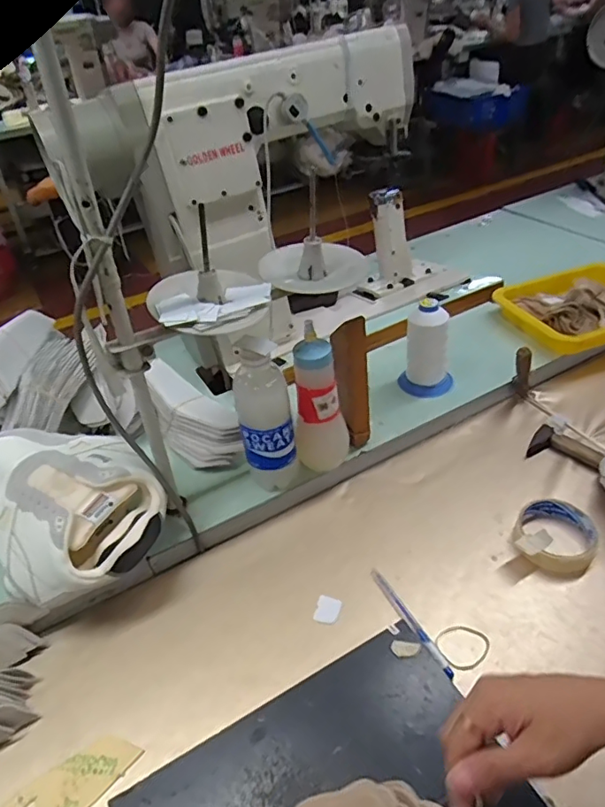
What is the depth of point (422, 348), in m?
0.74
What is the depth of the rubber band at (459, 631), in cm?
53.4
